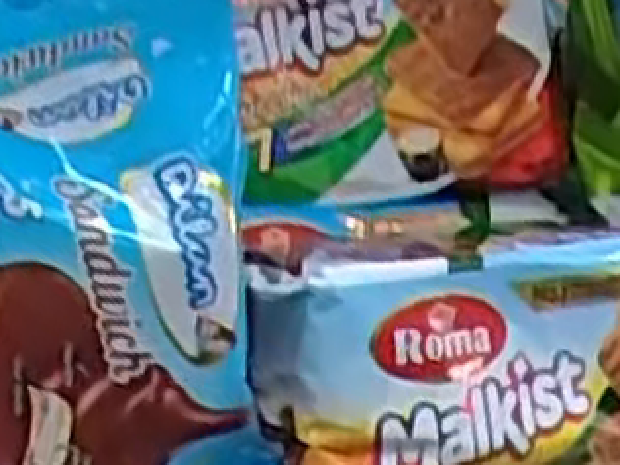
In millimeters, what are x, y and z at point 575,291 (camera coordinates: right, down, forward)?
(60, 13, 340)

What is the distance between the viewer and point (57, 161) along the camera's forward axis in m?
0.301

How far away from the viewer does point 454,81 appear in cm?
40.7

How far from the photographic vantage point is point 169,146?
30.4 centimetres

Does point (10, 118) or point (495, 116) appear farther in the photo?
point (495, 116)

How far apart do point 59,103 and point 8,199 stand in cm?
2.6

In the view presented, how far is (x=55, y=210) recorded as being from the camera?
295mm

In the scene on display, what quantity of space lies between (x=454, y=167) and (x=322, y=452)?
0.368 ft

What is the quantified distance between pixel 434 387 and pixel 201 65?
0.083 m

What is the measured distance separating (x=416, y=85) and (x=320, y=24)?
0.031 m

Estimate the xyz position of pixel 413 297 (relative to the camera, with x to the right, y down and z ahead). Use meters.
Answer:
(0.022, 0.014, 0.322)

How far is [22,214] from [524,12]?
0.180m

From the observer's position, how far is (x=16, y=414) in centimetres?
29.6

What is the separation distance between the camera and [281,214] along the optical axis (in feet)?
1.277

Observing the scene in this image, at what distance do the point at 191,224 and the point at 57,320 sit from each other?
0.031 m

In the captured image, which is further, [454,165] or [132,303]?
[454,165]

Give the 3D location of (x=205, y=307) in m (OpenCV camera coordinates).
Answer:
(-0.021, 0.015, 0.303)

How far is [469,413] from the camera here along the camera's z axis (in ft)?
1.068

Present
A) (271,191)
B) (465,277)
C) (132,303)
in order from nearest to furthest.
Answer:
(132,303) < (465,277) < (271,191)

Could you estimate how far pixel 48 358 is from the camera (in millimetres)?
295

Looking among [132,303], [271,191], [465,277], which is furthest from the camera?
[271,191]

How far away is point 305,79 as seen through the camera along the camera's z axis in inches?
15.61

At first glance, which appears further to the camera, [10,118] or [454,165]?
[454,165]
